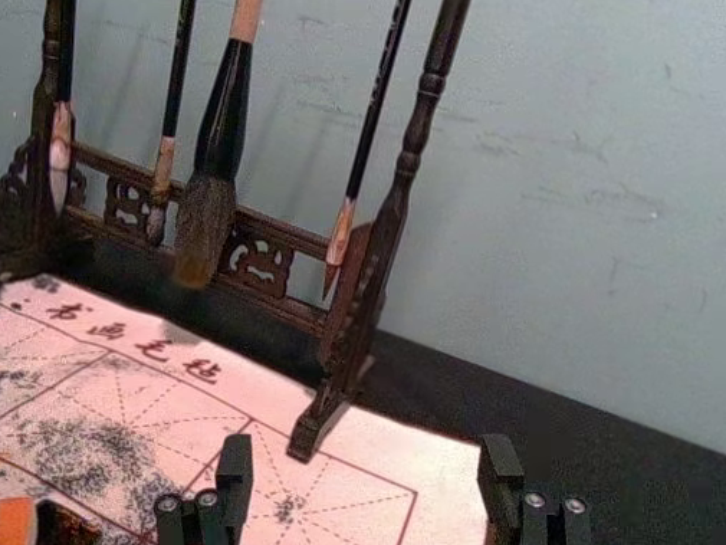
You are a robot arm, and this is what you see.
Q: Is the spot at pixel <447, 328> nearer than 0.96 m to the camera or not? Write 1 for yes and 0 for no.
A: 1
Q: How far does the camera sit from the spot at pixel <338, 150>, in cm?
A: 44.0 cm
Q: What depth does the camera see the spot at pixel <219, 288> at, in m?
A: 0.351 m
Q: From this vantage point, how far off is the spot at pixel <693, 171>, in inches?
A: 14.9 in
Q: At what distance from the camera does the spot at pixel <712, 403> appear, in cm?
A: 41.9 cm
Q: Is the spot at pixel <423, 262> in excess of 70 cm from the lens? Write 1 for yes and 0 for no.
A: 0
